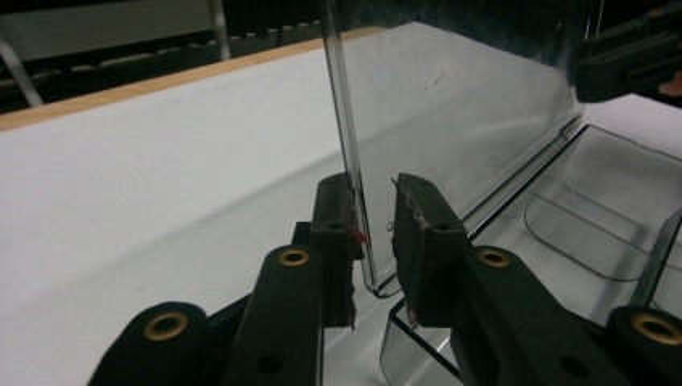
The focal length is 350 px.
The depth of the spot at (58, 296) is 15.4 cm.
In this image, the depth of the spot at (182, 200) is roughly 20.3 cm.
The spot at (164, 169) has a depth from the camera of 22.4 cm.
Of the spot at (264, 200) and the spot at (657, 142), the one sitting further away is the spot at (657, 142).
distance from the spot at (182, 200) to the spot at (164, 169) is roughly 3.5 cm
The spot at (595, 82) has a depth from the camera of 17.9 cm.
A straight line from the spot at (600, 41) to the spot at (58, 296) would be 30.2 cm long.
